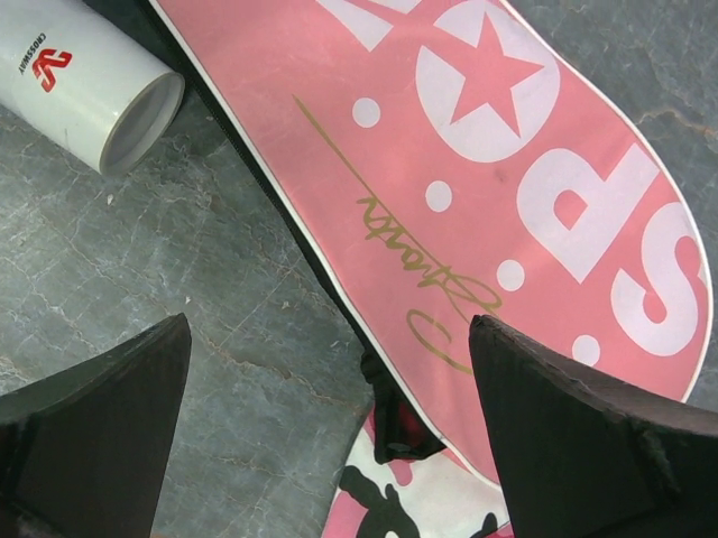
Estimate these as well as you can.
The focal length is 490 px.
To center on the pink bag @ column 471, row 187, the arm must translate right.
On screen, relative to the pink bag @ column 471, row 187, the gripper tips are lower.
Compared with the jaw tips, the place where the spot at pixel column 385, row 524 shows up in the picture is lower.
